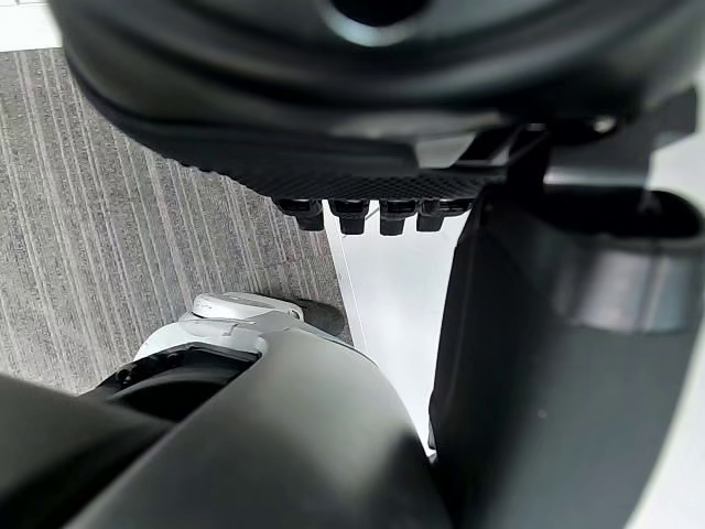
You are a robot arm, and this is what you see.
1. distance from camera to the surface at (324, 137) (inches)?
2.0 in
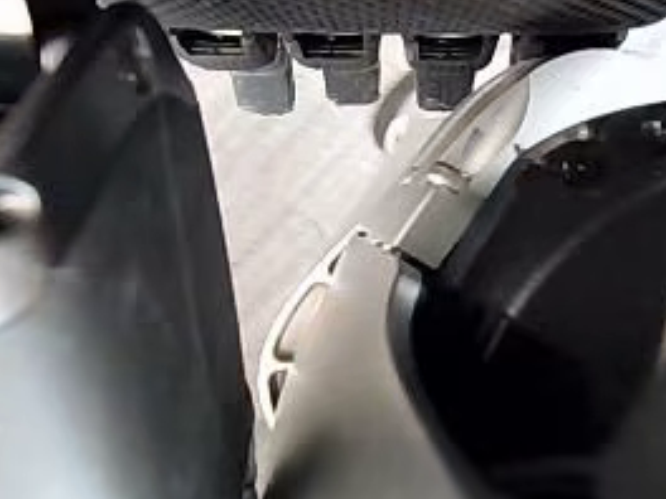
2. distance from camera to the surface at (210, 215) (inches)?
2.8 in
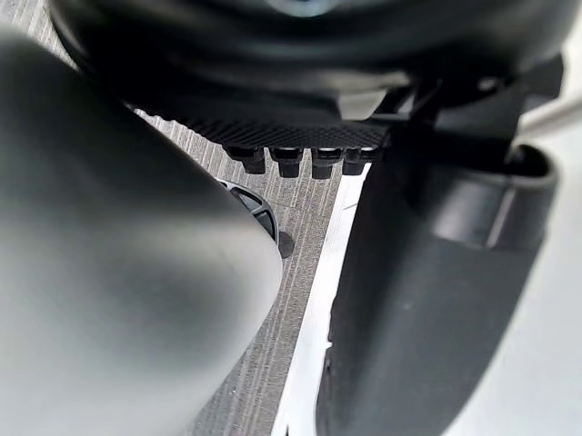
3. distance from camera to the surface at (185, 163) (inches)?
2.8 in
